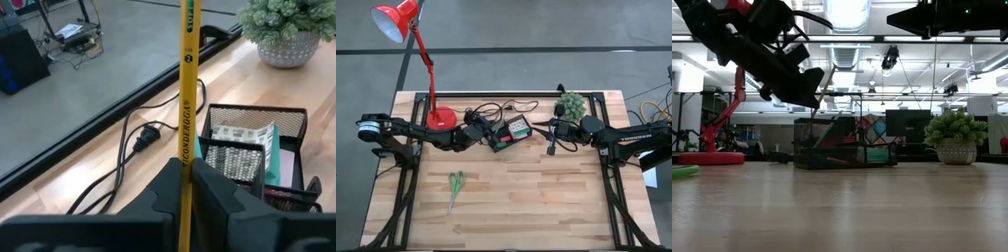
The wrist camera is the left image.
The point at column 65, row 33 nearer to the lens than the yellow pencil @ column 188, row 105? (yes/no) No
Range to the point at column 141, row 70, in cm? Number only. 216.9
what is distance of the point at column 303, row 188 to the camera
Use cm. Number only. 22.7
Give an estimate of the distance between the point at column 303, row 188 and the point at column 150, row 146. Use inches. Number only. 7.1
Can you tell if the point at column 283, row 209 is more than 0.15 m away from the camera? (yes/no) Yes
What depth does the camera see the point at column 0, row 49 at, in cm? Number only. 194.7
